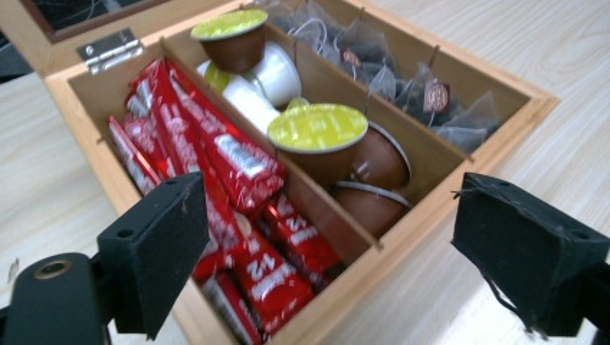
depth of pixel (239, 235)
Roughly is fine. Say it as you would aloud.

One hundred thirty-seven millimetres.

Can you tell how far pixel (485, 25) is from the camera? Roughly is fine. Say it as you would aloud.

Three hundred sixty-five millimetres.

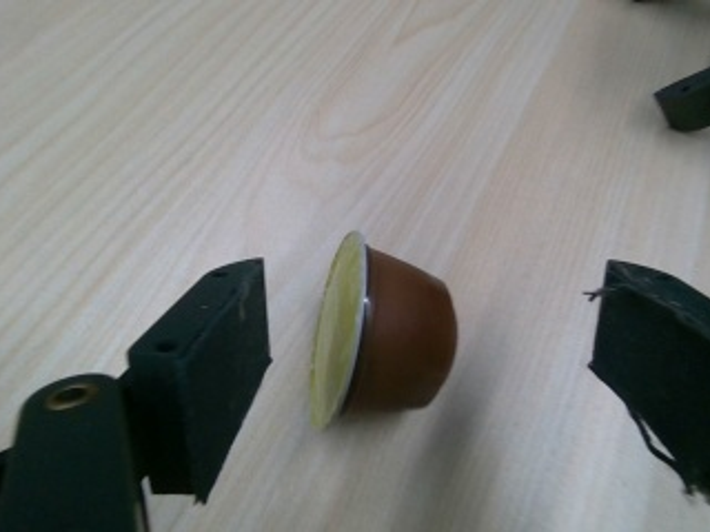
depth of pixel (622, 169)
Roughly is fine. Say it as you would aloud.

One hundred ninety-one millimetres.

Can you tell how far pixel (387, 260) is from the camera? Roughly is fine. Say it as you would aloud.

One hundred twenty-seven millimetres.

